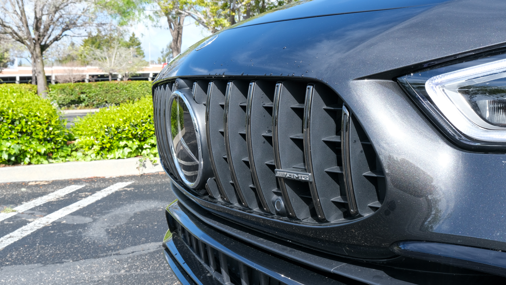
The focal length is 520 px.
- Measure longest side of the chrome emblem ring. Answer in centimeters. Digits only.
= 18.8
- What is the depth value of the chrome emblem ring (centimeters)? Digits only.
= 101.1
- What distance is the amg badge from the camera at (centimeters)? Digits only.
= 92.2
